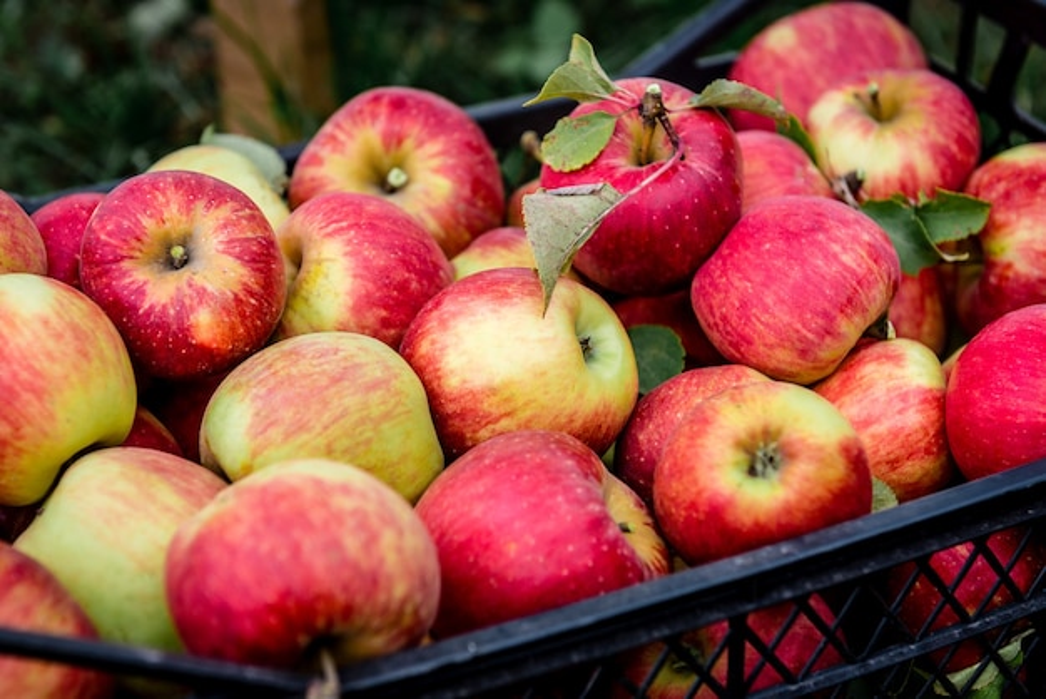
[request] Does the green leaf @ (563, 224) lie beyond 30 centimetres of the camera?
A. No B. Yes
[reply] B.
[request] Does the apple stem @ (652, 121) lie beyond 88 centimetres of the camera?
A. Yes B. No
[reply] B.
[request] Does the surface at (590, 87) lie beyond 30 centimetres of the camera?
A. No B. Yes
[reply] B.
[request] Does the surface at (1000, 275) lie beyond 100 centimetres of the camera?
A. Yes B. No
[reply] B.
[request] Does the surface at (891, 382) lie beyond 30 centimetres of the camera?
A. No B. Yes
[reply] B.
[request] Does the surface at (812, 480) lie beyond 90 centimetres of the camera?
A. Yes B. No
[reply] B.
